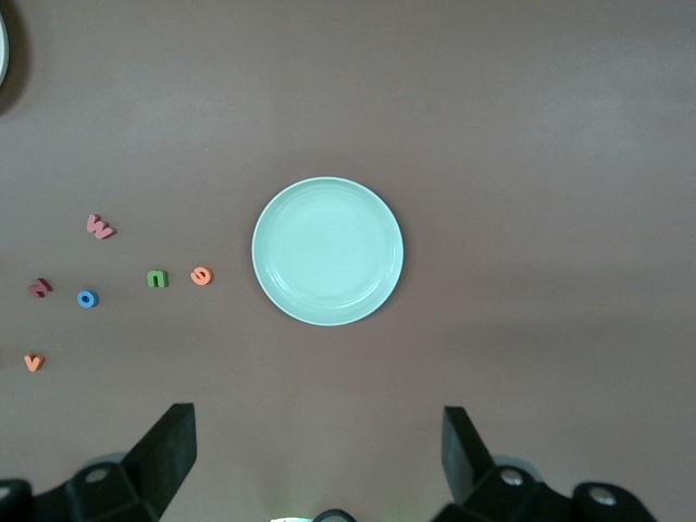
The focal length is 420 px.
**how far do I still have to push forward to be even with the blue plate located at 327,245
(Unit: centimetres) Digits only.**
41.3

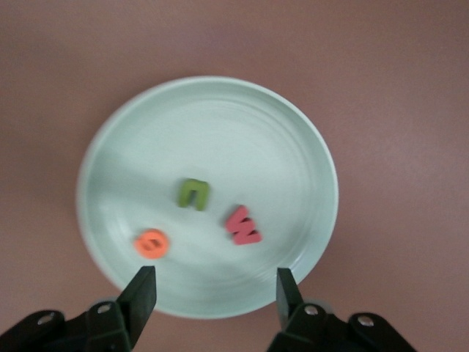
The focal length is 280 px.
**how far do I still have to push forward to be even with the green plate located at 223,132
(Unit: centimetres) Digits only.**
7.2

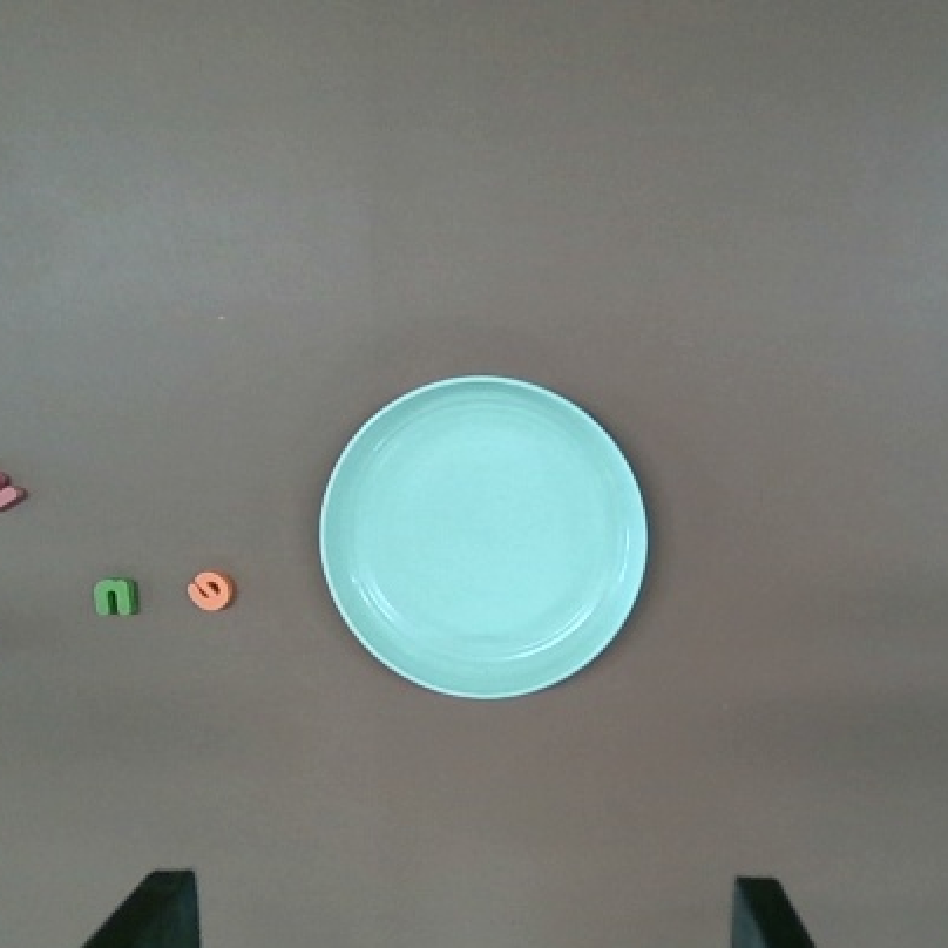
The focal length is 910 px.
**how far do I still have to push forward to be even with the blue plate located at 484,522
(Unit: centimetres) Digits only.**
41.2

